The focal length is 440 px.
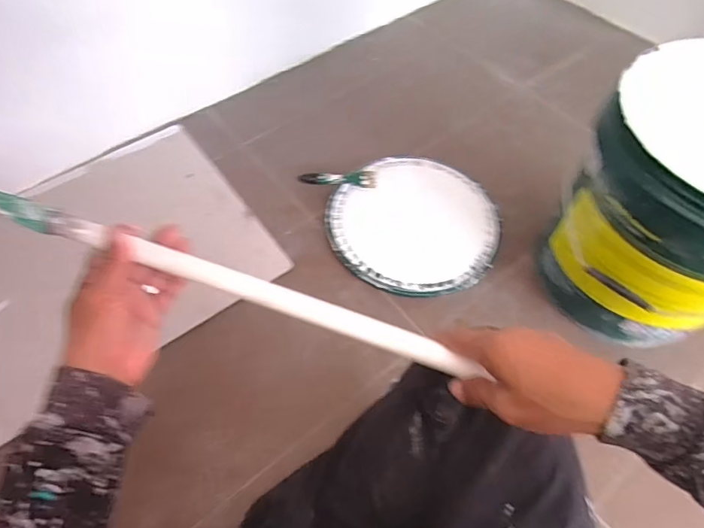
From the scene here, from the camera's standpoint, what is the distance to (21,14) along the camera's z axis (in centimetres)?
113.3

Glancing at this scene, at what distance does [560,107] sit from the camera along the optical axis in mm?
1019

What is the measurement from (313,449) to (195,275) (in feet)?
1.210

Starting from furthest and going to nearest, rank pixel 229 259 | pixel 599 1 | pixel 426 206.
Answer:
pixel 599 1
pixel 426 206
pixel 229 259

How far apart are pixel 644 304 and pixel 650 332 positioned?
0.091 meters

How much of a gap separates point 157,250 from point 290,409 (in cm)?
36.8

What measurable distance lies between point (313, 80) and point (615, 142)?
2.222 feet

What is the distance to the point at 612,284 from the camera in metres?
0.613

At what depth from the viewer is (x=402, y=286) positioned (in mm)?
762

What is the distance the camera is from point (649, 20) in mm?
1248

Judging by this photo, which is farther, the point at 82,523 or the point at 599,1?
the point at 599,1

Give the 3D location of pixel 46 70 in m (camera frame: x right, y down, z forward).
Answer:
(-0.872, -0.551, 1.210)

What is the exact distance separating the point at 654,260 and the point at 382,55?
0.871 m

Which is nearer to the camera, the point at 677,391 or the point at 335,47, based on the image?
the point at 677,391

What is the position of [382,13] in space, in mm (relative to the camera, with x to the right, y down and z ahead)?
(145, -1243, 2194)

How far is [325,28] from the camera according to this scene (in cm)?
202.3

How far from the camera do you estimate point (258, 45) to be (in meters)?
1.869

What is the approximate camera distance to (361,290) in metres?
0.756

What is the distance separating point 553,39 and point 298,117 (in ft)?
2.199

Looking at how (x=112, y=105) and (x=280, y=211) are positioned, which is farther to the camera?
(x=112, y=105)

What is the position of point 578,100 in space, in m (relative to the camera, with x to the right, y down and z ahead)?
(0.500, -0.365, 1.009)

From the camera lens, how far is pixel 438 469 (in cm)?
42.3

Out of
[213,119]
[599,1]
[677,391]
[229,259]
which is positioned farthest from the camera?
[599,1]
